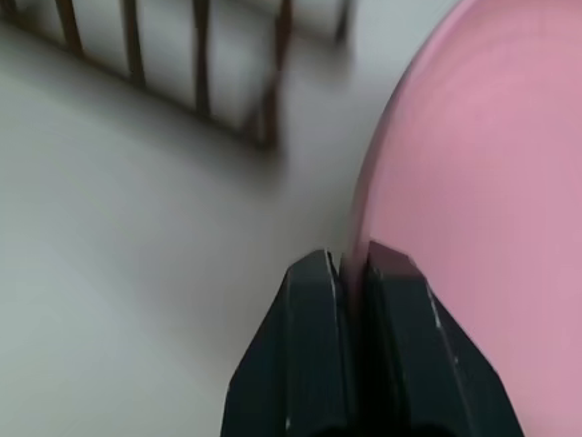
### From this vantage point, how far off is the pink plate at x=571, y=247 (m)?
0.15 m

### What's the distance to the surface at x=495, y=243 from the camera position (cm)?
13 cm

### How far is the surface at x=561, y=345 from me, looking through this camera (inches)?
6 in

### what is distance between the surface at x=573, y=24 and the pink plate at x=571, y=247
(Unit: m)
0.07 m

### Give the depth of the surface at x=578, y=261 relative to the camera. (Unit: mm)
151 mm

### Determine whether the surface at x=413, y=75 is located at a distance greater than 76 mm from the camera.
yes

